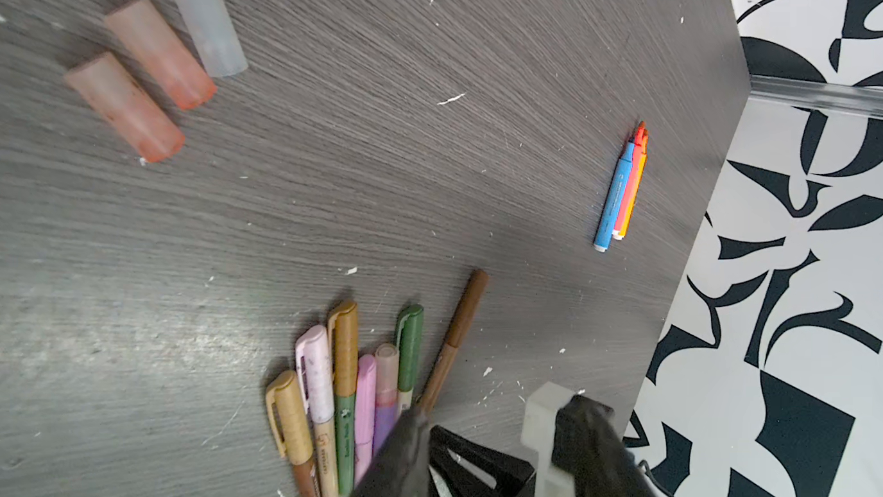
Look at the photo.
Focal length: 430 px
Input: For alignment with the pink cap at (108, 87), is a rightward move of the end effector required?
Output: no
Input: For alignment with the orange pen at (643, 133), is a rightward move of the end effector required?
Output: yes
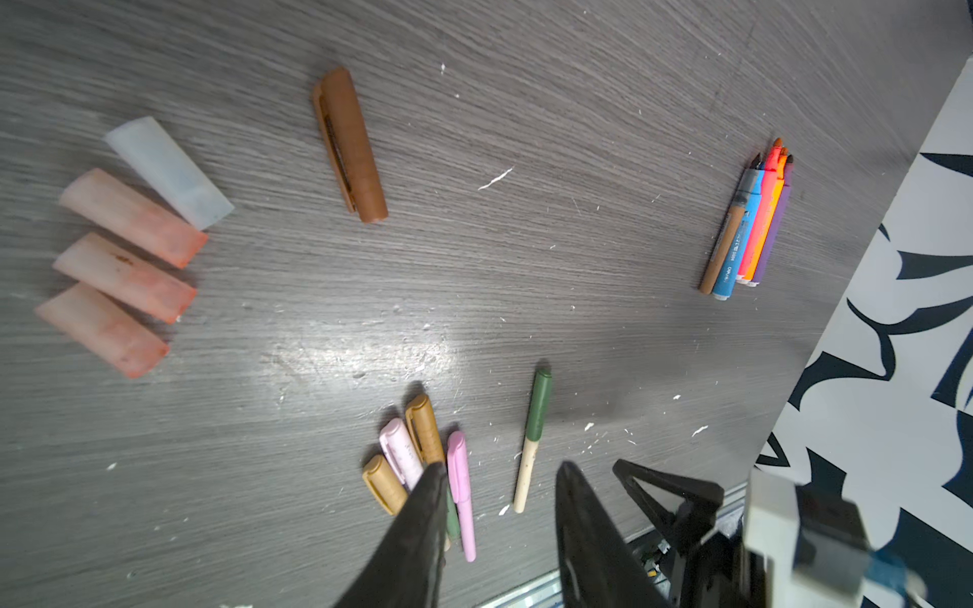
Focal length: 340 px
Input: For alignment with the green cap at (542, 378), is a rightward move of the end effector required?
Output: yes
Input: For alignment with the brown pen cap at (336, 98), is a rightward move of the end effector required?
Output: no
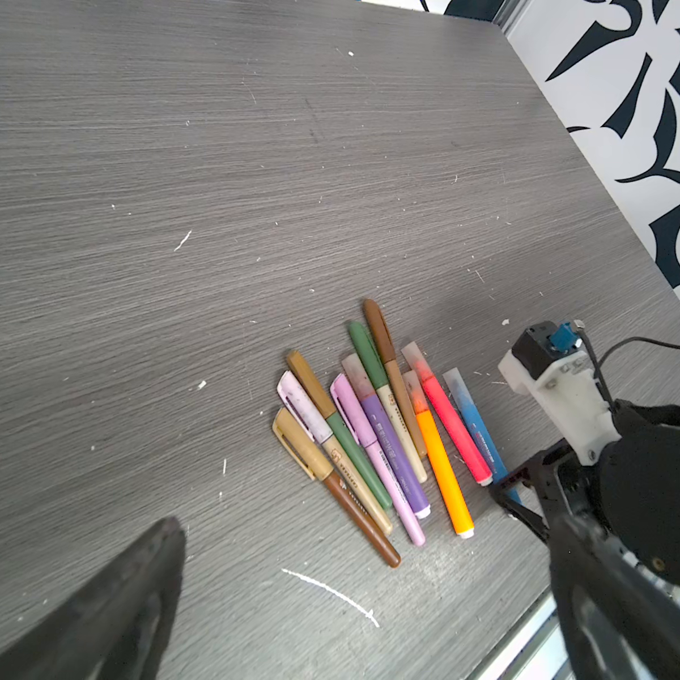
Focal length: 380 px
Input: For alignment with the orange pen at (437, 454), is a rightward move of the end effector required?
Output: yes
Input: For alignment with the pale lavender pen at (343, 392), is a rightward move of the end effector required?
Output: no
